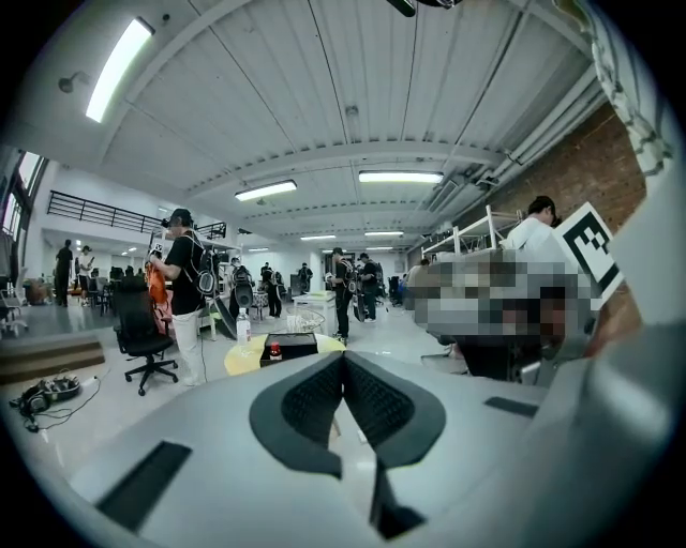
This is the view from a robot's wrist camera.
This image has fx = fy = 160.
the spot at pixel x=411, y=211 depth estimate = 3.7 m
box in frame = yes
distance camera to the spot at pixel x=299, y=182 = 2.8 m
